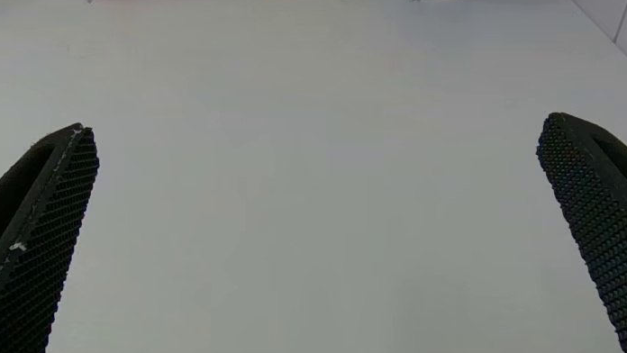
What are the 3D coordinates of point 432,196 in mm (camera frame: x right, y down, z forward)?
(63, 11, 322)

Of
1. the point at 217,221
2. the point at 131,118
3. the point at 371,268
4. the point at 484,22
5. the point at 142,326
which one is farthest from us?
the point at 484,22

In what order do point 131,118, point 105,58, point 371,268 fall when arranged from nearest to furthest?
point 371,268 → point 131,118 → point 105,58

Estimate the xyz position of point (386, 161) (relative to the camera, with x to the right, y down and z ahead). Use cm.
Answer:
(4.1, -0.9, 34.5)

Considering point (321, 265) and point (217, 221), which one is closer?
point (321, 265)

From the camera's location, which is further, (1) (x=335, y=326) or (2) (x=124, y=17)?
(2) (x=124, y=17)

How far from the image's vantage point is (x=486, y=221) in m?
0.307

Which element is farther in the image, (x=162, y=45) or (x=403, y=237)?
(x=162, y=45)

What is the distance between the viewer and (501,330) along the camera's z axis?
0.257m

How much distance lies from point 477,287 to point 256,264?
103mm

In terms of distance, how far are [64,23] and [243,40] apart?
0.164 metres

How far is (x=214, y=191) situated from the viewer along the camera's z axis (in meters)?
0.323

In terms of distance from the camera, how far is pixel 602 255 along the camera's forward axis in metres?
0.105

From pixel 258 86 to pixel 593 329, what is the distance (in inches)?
9.89

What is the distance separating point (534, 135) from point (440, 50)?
115 mm

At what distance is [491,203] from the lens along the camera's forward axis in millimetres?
317

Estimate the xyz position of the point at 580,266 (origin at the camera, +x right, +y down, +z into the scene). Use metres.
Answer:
(0.124, 0.042, 0.283)

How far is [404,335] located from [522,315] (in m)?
0.053

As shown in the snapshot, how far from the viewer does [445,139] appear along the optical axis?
1.184 feet

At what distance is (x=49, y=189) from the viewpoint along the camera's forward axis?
99 mm

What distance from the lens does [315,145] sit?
1.166 feet

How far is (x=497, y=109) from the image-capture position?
1.271 ft

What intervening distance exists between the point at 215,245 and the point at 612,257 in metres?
0.215
